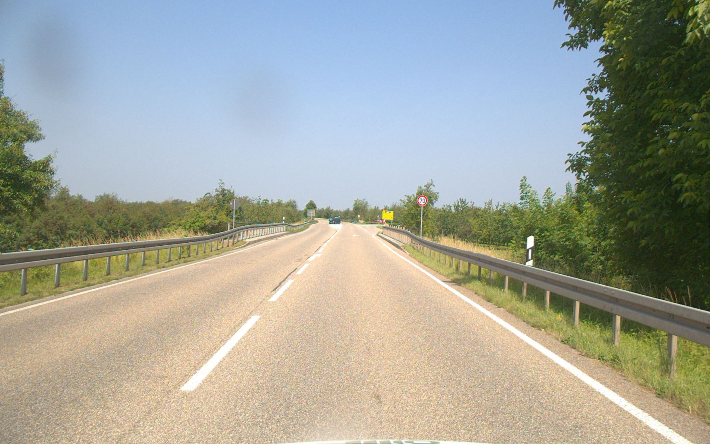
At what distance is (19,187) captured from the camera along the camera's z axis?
1388cm

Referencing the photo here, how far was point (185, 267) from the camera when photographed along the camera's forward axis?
1855 centimetres

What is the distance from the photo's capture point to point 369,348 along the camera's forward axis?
7234 millimetres

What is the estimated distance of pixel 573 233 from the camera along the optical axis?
20266mm

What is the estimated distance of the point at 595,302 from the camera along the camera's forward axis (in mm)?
8102

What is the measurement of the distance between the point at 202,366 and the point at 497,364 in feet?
10.4

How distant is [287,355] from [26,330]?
12.5 ft

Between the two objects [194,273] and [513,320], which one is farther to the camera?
[194,273]

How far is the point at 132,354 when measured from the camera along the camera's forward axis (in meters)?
6.65

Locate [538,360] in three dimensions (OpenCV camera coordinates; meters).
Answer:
(2.01, 1.53, 6.75)

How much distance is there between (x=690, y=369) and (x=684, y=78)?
5990 mm

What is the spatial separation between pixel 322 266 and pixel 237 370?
46.2ft

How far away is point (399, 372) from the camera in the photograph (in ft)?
20.3

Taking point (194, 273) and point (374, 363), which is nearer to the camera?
point (374, 363)

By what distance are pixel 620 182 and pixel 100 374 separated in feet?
31.8

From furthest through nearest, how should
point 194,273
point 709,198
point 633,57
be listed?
point 194,273 → point 633,57 → point 709,198

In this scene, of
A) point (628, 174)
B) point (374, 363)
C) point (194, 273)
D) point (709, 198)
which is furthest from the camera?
point (194, 273)

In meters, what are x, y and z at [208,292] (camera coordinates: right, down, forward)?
(-3.15, 1.46, 12.37)

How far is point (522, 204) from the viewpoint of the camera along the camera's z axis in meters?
24.2

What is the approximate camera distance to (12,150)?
14.1 meters

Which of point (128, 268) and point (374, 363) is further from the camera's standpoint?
point (128, 268)

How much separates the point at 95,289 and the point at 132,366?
7076 mm

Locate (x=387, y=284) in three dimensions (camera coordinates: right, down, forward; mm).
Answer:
(654, 1541, 14658)
